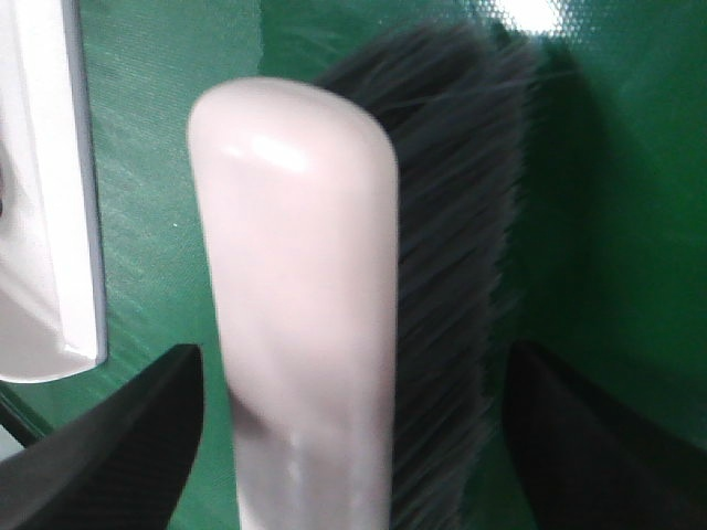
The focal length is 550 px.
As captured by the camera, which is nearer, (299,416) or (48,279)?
(299,416)

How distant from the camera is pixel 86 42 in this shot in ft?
0.565

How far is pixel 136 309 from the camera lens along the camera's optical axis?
22.0 cm

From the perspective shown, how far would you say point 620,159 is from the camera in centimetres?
10.5

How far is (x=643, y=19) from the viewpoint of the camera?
9.4 centimetres

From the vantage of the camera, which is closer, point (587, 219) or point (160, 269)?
point (587, 219)

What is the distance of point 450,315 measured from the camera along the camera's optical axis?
0.418ft

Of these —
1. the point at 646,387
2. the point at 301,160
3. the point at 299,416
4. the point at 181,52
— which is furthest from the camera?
the point at 181,52

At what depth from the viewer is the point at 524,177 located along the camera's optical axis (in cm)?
11.6

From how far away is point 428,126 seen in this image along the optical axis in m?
0.110

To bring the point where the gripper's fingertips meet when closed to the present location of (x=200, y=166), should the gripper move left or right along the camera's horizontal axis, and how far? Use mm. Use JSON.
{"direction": "left", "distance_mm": 25}

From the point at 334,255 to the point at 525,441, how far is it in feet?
0.190

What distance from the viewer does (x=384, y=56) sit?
11.5 centimetres

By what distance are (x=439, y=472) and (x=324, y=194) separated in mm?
101

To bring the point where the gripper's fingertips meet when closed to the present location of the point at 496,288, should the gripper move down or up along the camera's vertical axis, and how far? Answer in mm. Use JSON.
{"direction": "up", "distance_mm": 20}

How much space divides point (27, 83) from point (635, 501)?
0.703ft

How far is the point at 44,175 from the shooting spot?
20.9cm

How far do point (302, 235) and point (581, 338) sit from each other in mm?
75

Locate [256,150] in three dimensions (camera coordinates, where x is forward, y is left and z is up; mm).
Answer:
(79, 14, 14)

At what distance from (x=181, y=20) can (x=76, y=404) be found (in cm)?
22.4

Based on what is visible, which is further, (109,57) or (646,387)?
(109,57)

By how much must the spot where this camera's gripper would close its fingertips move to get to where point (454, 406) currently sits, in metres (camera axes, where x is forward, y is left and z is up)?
(0.020, -0.026, -0.011)

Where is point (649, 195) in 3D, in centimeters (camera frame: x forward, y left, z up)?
(10.4, -5.6, 1.0)

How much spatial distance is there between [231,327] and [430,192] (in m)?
0.049

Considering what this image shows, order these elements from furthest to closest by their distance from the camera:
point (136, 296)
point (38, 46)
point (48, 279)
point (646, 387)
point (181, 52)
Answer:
point (48, 279) > point (136, 296) > point (38, 46) > point (181, 52) > point (646, 387)

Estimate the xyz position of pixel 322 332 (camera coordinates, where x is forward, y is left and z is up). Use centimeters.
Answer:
(8.9, 0.5, -1.4)

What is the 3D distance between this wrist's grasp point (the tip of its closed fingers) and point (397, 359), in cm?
1.3
